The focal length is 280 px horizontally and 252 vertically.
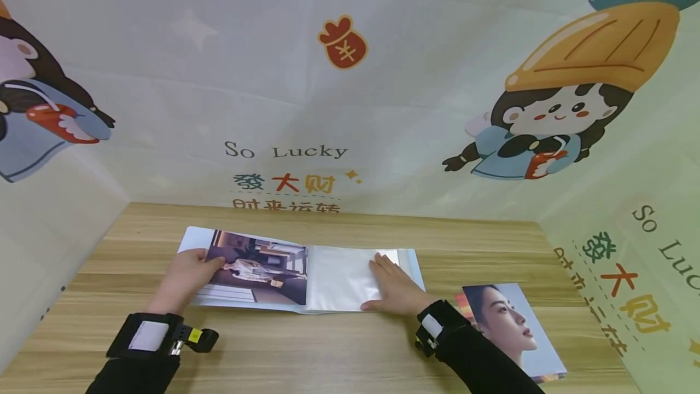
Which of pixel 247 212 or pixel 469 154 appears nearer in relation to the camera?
pixel 469 154

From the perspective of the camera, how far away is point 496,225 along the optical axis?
0.728 metres

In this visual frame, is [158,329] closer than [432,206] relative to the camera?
Yes

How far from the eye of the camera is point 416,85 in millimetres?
411

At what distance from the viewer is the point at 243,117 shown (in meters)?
0.434

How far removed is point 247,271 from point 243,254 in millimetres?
37

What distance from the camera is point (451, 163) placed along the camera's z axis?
53.8 centimetres

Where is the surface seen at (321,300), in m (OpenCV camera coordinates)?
(-0.067, 0.211, 0.513)

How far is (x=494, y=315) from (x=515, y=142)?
36.9 centimetres

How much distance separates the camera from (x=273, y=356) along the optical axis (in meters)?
0.462

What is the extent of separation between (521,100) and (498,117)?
0.130ft

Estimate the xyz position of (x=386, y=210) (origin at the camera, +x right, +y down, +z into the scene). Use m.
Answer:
(0.068, 0.039, 0.684)

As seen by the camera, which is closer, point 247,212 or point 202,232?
point 202,232

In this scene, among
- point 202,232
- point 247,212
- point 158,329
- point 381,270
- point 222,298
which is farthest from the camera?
point 247,212

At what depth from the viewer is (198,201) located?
2.113 feet

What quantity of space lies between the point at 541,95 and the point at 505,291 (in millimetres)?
421

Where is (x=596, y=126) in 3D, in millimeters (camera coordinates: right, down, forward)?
(412, -133, 488)

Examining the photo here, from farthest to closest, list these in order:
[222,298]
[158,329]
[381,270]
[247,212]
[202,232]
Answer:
[247,212] → [381,270] → [202,232] → [222,298] → [158,329]

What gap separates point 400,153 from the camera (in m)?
0.522

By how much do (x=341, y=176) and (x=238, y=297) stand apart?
304 mm

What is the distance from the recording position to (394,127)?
47.0cm

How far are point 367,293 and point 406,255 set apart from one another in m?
0.133

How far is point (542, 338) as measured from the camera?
524mm
